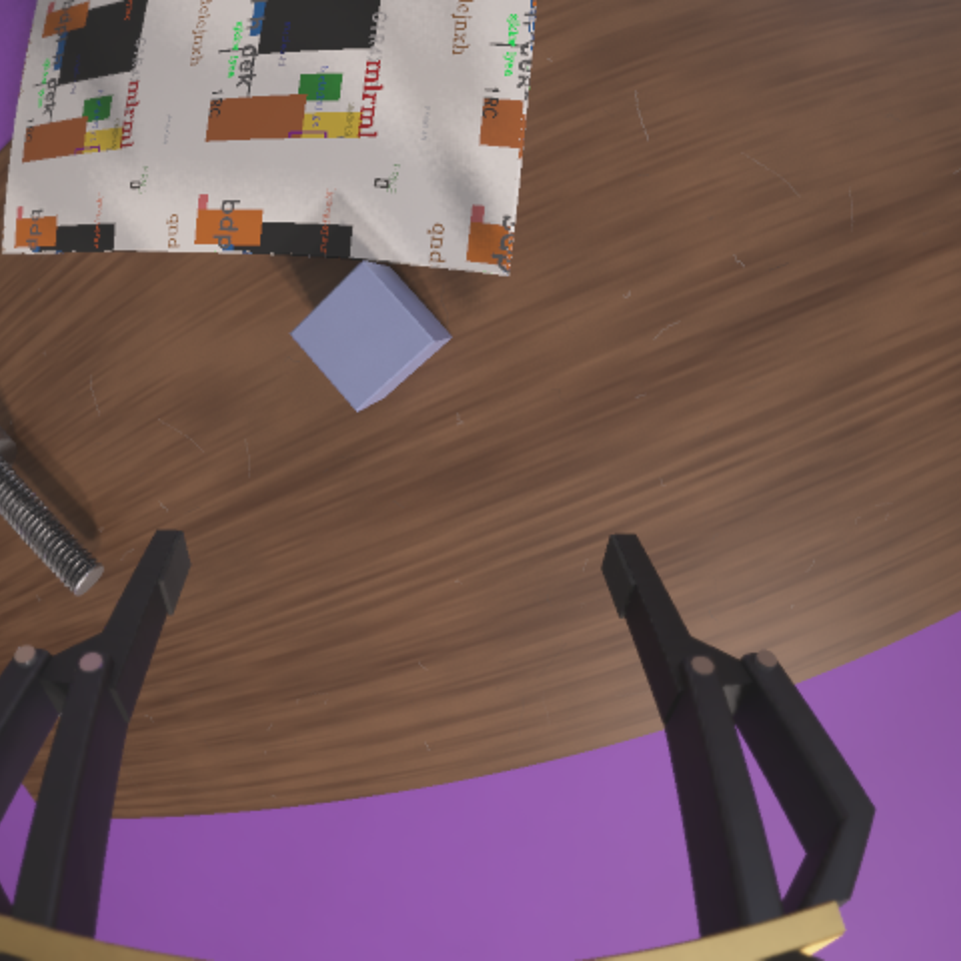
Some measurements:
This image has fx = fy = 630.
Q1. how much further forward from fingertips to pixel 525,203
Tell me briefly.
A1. About 10.0 cm, forward only.

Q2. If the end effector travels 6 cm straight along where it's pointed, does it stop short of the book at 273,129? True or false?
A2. True

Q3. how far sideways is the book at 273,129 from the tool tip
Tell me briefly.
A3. Close to 4.2 cm left.

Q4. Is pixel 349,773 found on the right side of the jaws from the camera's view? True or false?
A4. False

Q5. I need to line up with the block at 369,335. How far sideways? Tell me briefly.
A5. Just about 0.8 cm left.

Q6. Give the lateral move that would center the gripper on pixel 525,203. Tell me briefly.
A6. Looks like 4.4 cm right.

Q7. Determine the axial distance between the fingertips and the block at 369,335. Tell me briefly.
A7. 6.7 cm along the approach axis.

